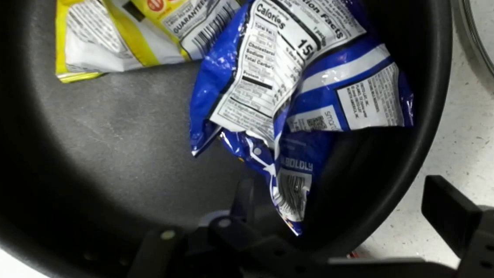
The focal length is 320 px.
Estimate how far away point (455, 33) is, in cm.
23.3
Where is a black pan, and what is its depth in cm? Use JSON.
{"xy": [127, 131], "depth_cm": 21.8}
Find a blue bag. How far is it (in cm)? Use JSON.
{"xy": [276, 74], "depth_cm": 17.3}
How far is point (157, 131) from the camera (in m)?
0.220
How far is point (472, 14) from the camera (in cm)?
22.8
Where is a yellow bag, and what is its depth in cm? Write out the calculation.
Pixel: (139, 39)
Edge pixels: (55, 41), (213, 41)
Size in pixels = 213 − 55 = 158 px
Physical size ≈ 8.6 cm
Distance = focal length × physical size / size in pixels = 320 × 8.6 / 158 = 17.4 cm
